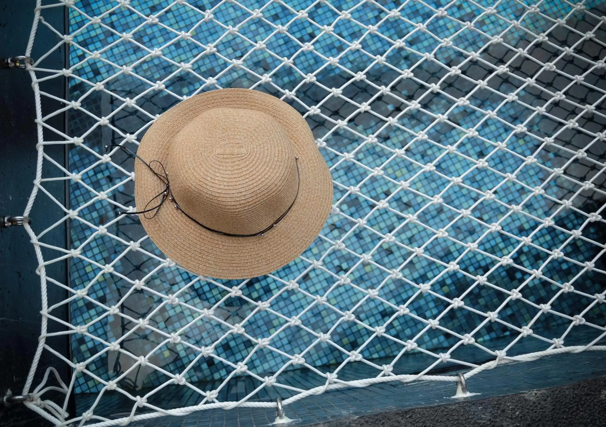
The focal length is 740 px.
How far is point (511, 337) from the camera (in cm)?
172.7
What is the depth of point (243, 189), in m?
1.182
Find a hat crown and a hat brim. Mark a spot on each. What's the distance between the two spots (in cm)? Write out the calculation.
Hat crown: at (233, 169), depth ~ 117.7 cm
Hat brim: at (218, 245), depth ~ 129.3 cm
Difference across the image ~ 13.1 cm
Depth difference = 129.3 - 117.7 = 11.6 cm
Straight-line distance = sqrt(difference across the image**2 + depth difference**2) = sqrt(13.1**2 + 11.6**2) = 17.5 cm
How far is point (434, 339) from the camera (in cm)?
172.6
